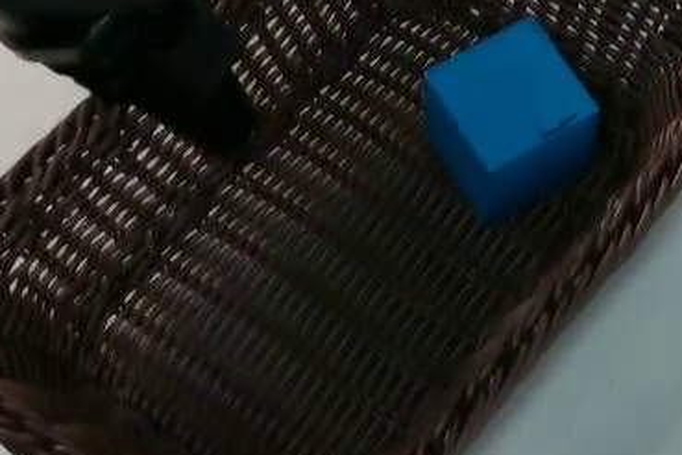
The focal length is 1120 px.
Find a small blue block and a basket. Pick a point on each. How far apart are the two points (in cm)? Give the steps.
Small blue block: at (511, 111), depth ≈ 42.5 cm
Basket: at (243, 357), depth ≈ 44.6 cm
Gap across the image ≈ 14.1 cm
Depth gap = 44.6 - 42.5 = 2.1 cm
Distance = sqrt(gap across the image^2 + depth gap^2) = sqrt(14.1^2 + 2.1^2) = 14.3 cm
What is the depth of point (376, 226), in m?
0.469
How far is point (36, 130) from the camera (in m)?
0.506
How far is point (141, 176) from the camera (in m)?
0.454
